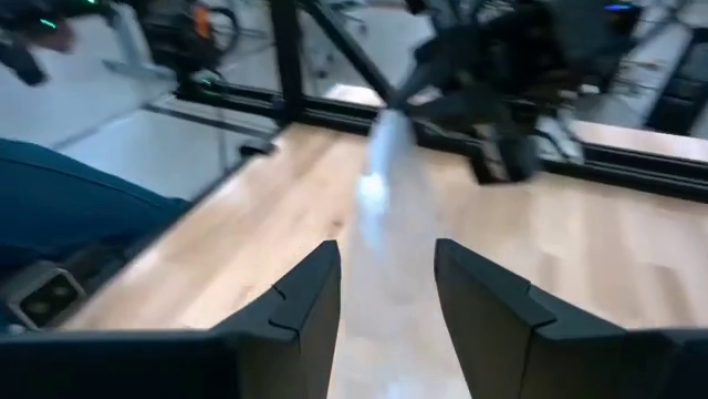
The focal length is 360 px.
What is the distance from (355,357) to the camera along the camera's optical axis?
11.90 inches

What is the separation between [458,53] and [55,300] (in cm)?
39.8

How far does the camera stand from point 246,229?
42.7cm

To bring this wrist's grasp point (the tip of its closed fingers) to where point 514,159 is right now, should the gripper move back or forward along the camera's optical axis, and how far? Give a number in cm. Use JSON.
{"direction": "forward", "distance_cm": 16.0}

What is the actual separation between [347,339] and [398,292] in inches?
2.77

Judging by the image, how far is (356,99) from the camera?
2.294ft

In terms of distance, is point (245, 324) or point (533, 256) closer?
point (245, 324)

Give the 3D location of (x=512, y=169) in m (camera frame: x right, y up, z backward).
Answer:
(0.123, 0.022, -0.273)

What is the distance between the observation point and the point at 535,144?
270 millimetres

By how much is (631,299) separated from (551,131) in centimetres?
24.9

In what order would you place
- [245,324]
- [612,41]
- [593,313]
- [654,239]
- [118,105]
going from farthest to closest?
[118,105], [654,239], [593,313], [612,41], [245,324]

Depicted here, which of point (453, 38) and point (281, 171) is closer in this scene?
point (453, 38)

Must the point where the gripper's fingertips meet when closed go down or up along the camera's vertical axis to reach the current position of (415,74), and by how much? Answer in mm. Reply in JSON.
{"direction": "up", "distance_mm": 106}

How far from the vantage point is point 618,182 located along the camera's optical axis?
0.474 m

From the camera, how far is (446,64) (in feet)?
0.831

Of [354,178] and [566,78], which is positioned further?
[354,178]

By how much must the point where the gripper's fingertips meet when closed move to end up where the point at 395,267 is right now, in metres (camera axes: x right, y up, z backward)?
(0.035, -0.054, -0.268)

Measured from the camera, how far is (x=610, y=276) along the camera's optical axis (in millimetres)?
362

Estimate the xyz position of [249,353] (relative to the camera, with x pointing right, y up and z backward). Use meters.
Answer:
(-0.011, -0.016, -0.038)

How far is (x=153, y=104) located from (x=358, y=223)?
2.500 meters

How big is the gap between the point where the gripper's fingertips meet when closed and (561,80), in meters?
0.203

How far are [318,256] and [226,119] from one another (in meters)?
0.661

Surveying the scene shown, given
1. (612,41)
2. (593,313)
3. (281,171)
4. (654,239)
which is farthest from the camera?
(281,171)

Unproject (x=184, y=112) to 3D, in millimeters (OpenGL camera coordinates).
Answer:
(-1100, 561, -2345)

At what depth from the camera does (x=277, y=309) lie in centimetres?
6.4

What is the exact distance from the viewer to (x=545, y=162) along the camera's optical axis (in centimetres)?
49.9

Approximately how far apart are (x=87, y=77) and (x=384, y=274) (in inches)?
132.74
